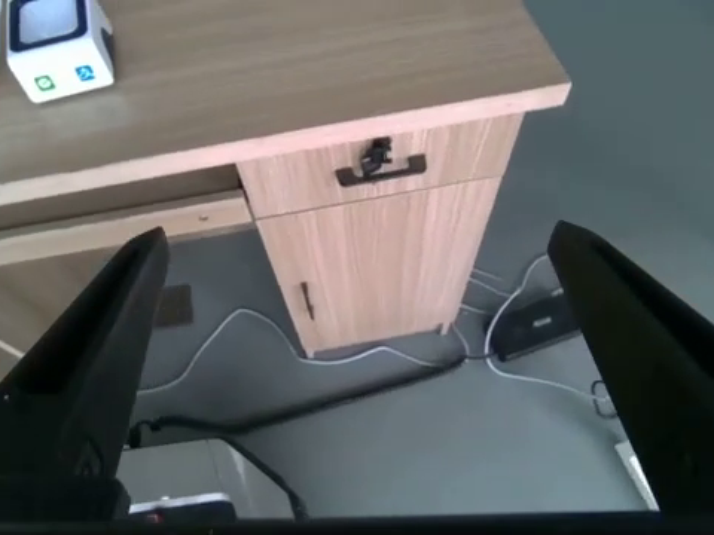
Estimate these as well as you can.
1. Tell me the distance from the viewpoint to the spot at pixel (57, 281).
98.8 cm
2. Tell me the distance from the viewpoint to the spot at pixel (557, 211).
137.3 cm
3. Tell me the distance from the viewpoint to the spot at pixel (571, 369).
113.8 cm
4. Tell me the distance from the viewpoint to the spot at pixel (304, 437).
107.9 cm
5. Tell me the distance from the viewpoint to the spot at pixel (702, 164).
143.8 cm
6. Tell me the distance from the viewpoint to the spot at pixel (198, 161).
44.3 cm
